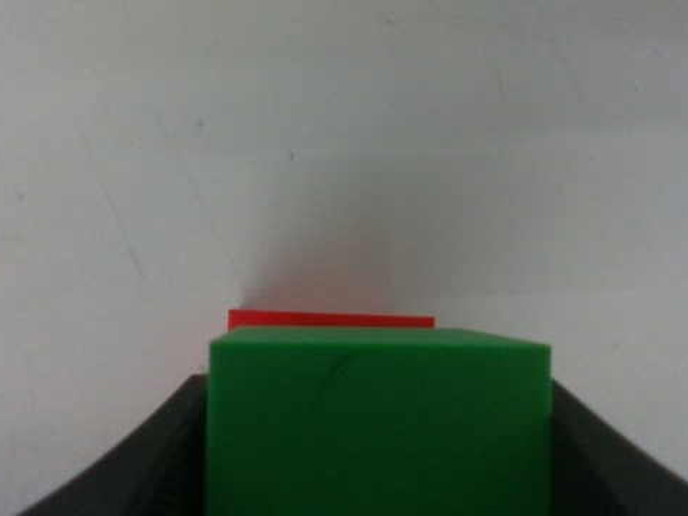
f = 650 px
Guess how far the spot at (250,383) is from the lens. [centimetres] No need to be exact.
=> 10 centimetres
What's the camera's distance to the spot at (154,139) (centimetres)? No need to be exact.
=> 20 centimetres
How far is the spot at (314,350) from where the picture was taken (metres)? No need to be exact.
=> 0.10 metres
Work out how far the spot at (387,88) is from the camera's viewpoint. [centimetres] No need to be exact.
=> 21 centimetres
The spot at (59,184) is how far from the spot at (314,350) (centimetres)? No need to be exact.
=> 13 centimetres
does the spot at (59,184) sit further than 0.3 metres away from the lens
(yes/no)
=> no
